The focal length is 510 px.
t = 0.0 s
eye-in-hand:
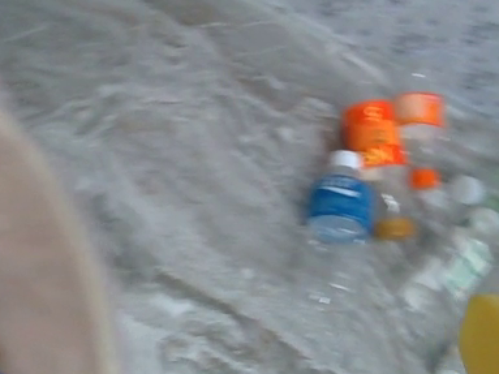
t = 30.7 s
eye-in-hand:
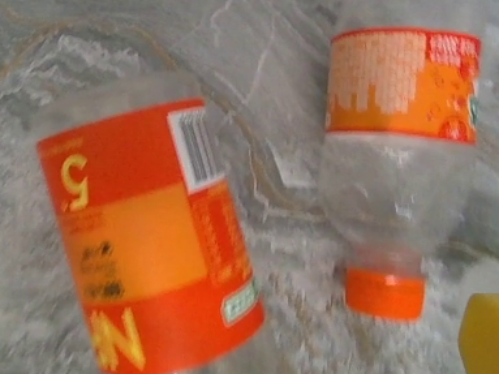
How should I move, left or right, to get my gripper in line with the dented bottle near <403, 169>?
right
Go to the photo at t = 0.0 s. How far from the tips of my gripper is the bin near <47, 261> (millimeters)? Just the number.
90
